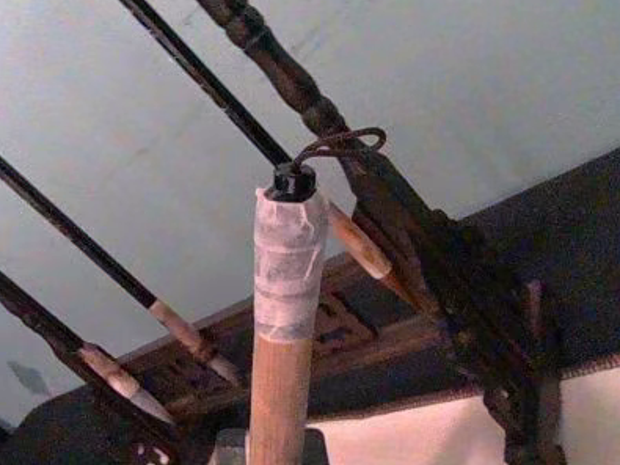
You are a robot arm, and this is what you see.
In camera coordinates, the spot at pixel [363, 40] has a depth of 378 millimetres.
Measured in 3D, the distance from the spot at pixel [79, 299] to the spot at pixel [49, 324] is 317 millimetres.
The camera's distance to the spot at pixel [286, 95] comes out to 217 millimetres.
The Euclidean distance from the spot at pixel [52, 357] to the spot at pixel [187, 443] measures 426 millimetres.
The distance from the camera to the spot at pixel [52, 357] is 765 millimetres.
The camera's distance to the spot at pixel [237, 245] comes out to 527 millimetres.
